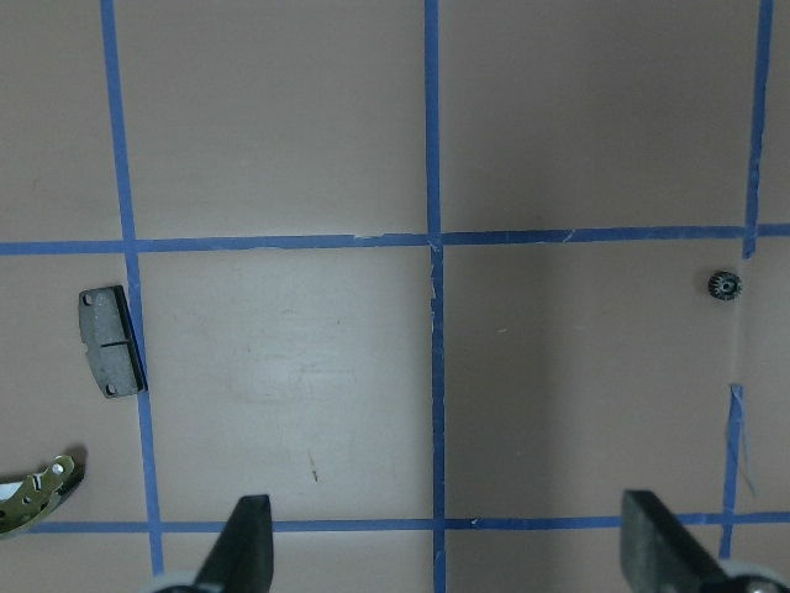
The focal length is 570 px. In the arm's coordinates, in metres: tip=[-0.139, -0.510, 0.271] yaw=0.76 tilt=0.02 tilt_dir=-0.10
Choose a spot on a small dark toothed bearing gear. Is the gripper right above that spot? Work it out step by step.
Small dark toothed bearing gear: pixel (725, 284)
Going straight down, the gripper lands at: (412, 323)
Gap right in the image ~ 0.243 m
Gap up in the image ~ 0.026 m
Image right, in the arm's axes = (cos(yaw), sin(yaw)) = (cos(0.76), sin(0.76)) = (0.725, 0.689)
Image up, in the arm's axes = (-sin(yaw), cos(yaw)) = (-0.689, 0.725)
Move = gap right * image right + gap up * image up = 0.243 * (0.725, 0.689) + 0.026 * (-0.689, 0.725) = (0.158, 0.186) m
Goal = tip + move = (-0.139, -0.510) + (0.158, 0.186) = (0.019, -0.324) m
Distance to move = sqrt(0.158**2 + 0.186**2) = 0.244 m
Lined up (within 0.02 m)? 0.244 >= 0.02, so no
